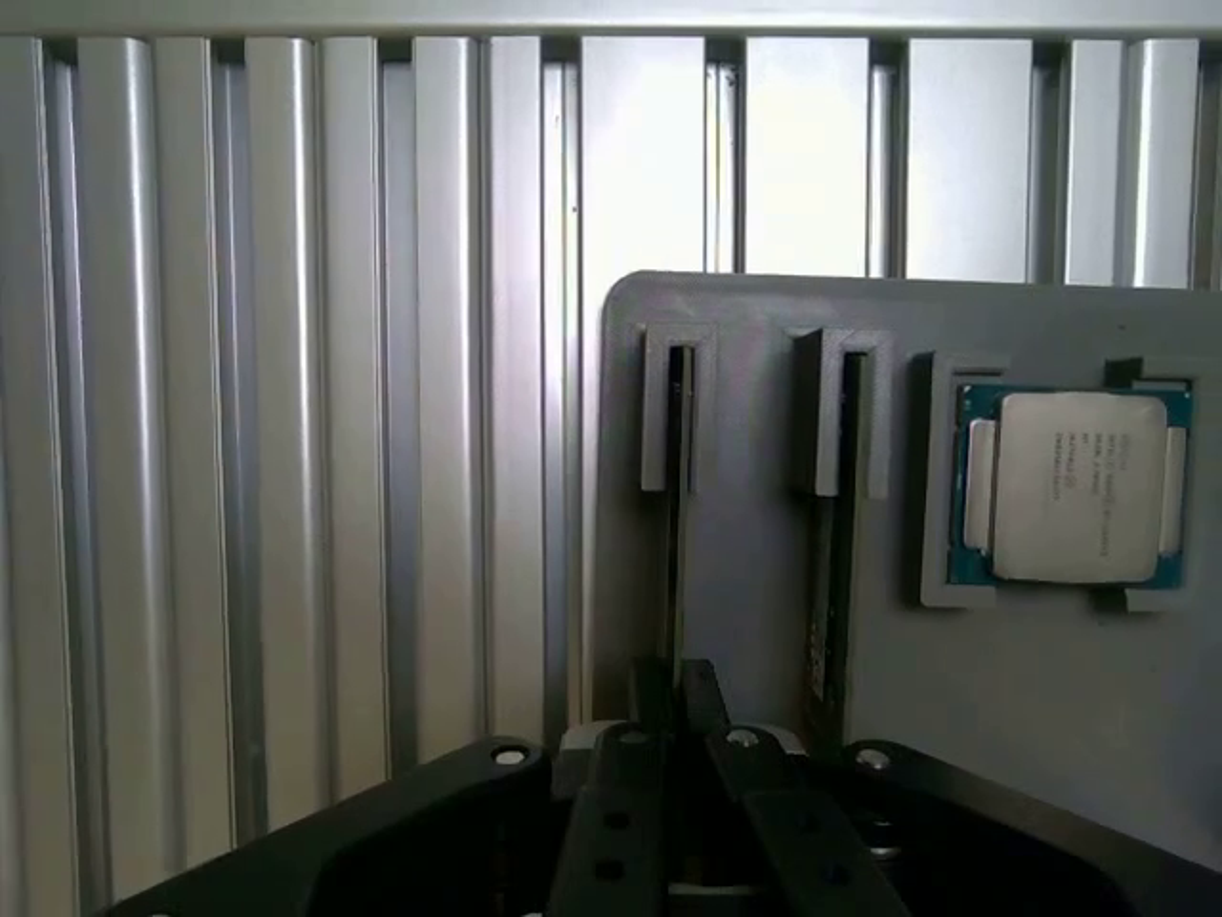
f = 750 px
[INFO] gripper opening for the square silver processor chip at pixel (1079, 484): 4 cm
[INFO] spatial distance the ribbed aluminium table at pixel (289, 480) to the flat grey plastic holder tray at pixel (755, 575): 12 cm
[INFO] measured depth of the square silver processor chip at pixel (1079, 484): 16 cm
